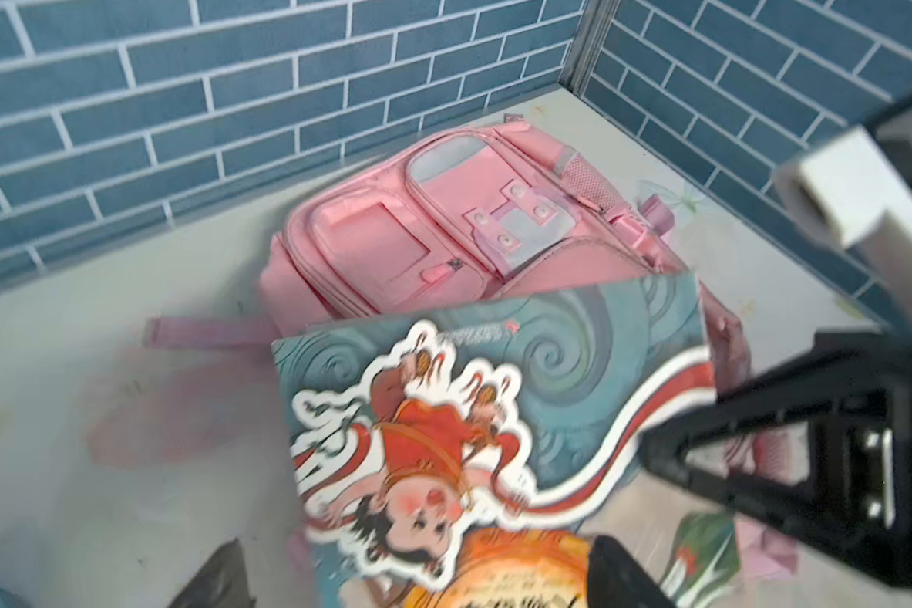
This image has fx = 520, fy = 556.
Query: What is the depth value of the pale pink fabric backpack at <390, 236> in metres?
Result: 0.483 m
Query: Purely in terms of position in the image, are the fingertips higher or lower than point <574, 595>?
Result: Higher
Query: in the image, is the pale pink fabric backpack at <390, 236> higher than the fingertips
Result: Yes
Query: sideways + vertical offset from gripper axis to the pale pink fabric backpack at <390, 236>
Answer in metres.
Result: Left 0.026 m; down 0.120 m
